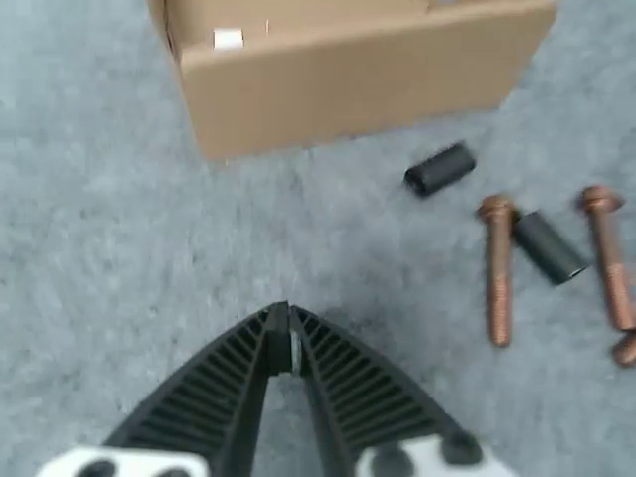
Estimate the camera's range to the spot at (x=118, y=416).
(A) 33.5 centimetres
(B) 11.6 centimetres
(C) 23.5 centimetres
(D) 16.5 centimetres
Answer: (D) 16.5 centimetres
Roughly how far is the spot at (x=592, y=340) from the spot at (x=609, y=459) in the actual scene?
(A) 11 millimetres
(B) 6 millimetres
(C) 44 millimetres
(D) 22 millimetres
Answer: (C) 44 millimetres
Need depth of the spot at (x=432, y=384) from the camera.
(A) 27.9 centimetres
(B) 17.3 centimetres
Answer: (B) 17.3 centimetres
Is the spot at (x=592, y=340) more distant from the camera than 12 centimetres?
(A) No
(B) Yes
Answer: (B) Yes
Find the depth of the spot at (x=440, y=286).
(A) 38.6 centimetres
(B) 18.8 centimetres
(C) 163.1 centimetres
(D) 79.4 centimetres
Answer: (B) 18.8 centimetres
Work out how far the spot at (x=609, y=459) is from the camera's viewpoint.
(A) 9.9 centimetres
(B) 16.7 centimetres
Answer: (B) 16.7 centimetres
